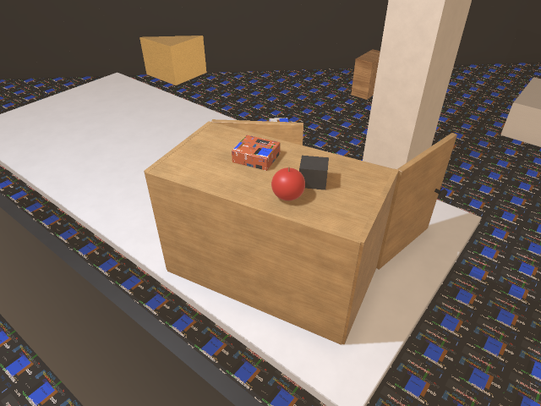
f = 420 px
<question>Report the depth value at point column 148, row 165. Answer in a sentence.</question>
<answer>Point column 148, row 165 lies at roughly 150.9 cm from the camera.</answer>
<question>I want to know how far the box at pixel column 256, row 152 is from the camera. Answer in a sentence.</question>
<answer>The picture puts the box at pixel column 256, row 152 at a depth of 92.2 cm.</answer>
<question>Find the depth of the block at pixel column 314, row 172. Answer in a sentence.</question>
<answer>The distance from the camera to the block at pixel column 314, row 172 is 84.4 cm.</answer>
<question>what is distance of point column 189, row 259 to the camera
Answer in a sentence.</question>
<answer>The range from the camera to point column 189, row 259 is 103.3 cm.</answer>
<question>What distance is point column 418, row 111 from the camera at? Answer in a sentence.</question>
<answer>In camera coordinates, point column 418, row 111 has a depth of 192.6 cm.</answer>
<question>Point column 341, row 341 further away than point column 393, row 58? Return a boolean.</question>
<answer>false</answer>
